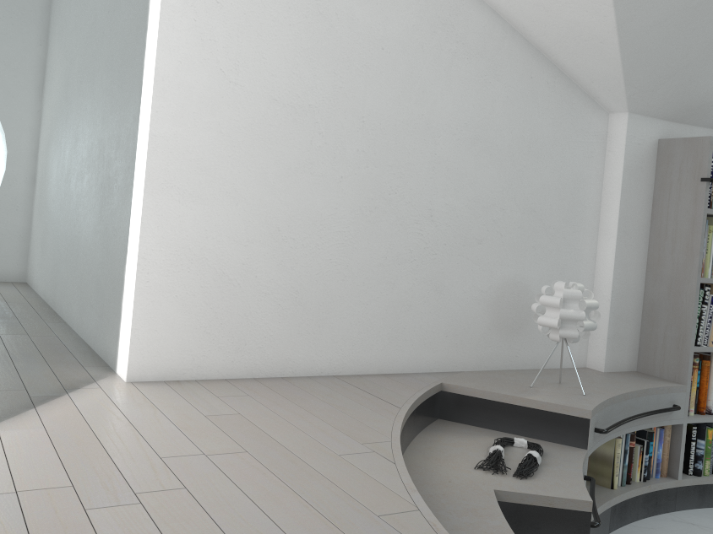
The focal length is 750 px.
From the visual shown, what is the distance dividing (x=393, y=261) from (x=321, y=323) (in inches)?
18.6

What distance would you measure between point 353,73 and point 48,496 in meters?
2.24

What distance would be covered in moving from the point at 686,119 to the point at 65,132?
12.5ft

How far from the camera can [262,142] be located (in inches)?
127

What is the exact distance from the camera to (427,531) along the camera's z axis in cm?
184

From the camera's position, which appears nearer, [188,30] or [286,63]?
[188,30]

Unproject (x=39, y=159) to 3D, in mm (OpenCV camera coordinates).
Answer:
(-2442, -828, 5774)

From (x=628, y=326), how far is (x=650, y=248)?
47 cm

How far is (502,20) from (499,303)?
58.3 inches

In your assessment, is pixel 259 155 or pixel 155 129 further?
pixel 259 155

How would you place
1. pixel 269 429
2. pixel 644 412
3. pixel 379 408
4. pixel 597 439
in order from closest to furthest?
1. pixel 269 429
2. pixel 379 408
3. pixel 597 439
4. pixel 644 412

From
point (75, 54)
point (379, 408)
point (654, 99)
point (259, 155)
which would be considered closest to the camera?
point (379, 408)

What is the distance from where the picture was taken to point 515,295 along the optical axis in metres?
4.03

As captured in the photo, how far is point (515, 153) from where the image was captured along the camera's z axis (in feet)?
12.9

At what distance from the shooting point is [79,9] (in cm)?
461

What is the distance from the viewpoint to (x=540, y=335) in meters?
4.15

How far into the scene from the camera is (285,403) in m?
2.93

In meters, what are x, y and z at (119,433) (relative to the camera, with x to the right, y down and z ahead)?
(-0.74, 0.52, 2.39)

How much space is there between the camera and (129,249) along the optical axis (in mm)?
3123

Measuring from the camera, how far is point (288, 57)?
10.6 ft

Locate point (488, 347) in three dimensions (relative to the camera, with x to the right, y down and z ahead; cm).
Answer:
(70, 42, 397)

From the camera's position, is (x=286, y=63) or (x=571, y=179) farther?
(x=571, y=179)

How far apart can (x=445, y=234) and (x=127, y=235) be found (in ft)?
5.03
